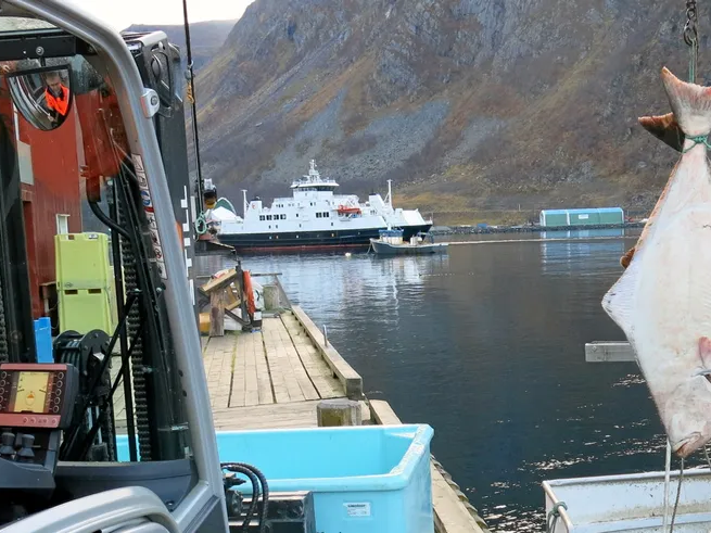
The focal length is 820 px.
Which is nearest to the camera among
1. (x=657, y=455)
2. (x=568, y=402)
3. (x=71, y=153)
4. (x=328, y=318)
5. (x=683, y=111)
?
(x=71, y=153)

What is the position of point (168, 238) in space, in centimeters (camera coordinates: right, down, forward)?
(-45, -7, 198)

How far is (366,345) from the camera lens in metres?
17.3

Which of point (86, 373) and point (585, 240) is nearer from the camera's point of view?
point (86, 373)

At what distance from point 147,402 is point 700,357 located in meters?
1.95

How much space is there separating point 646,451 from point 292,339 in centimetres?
482

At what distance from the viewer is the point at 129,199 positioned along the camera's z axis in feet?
6.68

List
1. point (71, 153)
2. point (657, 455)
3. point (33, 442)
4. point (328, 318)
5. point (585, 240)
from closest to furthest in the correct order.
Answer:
point (33, 442)
point (71, 153)
point (657, 455)
point (328, 318)
point (585, 240)

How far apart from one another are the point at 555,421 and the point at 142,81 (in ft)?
34.3

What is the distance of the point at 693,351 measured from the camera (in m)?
2.99

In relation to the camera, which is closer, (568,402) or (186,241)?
(186,241)

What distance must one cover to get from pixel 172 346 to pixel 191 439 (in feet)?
0.83

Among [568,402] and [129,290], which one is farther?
[568,402]

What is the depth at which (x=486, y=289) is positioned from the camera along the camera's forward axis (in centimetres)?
2856

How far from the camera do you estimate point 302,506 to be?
298 centimetres

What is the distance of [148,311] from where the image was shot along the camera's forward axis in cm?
212

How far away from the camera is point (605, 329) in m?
18.9

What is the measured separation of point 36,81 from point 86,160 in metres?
0.25

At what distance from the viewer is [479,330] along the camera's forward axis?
19.2m

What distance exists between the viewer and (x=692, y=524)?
5.14 metres

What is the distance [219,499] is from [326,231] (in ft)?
171

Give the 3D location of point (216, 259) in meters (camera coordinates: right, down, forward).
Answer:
(-7.55, -0.35, 44.33)

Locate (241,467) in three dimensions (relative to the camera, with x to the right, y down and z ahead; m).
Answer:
(-0.38, 0.67, 2.73)
